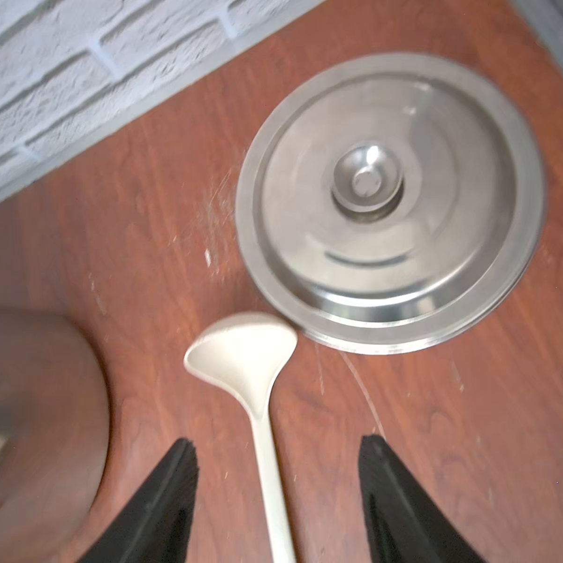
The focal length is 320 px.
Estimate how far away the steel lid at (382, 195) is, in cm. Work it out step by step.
True size ≈ 25.3 cm
Edge pixels: (283, 101), (497, 304)
Apparent size = √((497 - 283)² + (304 - 101)²) = 295 px
Distance = focal length · true size / apparent size = 320 · 25.3 / 295 = 27.4 cm
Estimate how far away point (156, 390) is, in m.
0.31
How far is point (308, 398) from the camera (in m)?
0.27
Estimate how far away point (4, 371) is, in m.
0.24
